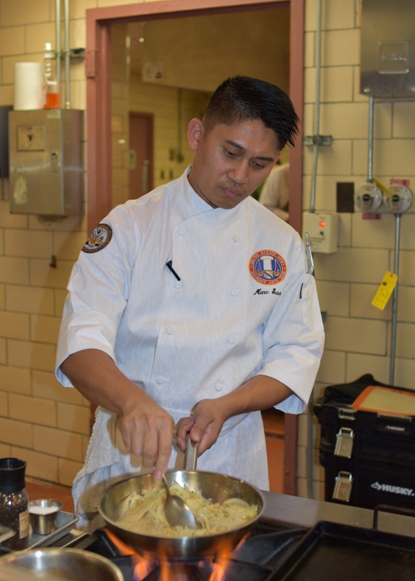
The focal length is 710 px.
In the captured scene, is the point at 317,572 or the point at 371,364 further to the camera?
the point at 371,364

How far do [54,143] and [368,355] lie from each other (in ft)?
6.46

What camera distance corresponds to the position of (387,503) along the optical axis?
9.27ft

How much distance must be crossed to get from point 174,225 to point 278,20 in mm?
5273

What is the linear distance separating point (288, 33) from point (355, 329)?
4.21 metres

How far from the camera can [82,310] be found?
5.73ft

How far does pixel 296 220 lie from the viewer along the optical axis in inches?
133

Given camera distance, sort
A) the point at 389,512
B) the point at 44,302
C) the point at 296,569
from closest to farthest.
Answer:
the point at 296,569
the point at 389,512
the point at 44,302

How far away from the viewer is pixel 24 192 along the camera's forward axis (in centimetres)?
389

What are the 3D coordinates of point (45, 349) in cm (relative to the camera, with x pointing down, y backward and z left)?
(34, -416, 95)

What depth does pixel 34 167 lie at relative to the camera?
387 cm

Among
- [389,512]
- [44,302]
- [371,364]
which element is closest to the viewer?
[389,512]

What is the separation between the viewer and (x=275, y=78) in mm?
6820

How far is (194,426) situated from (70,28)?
9.85ft

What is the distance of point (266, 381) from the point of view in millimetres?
1838

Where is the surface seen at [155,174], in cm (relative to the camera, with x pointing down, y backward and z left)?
(-146, -898, 65)

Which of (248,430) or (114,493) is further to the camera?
(248,430)

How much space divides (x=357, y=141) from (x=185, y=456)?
2.15 meters

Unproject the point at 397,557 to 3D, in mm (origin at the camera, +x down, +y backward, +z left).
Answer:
(496, -1324, -354)

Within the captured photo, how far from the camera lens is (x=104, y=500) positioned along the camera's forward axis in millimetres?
1313

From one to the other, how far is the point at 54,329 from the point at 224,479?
9.33ft

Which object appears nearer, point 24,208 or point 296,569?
point 296,569

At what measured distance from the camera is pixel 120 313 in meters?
1.81
